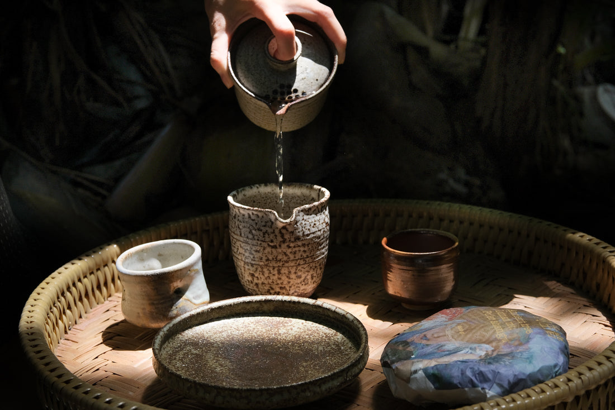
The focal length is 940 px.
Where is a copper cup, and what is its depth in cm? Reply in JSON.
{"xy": [420, 267], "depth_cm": 80.8}
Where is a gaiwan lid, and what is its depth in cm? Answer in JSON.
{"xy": [278, 71], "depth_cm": 85.0}
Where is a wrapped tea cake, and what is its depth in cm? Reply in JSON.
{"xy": [474, 356], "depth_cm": 70.4}
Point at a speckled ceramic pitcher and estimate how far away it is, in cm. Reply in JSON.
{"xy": [280, 238], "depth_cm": 82.0}
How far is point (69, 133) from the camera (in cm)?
97.0
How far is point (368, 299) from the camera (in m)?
0.88
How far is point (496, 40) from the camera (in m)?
0.97
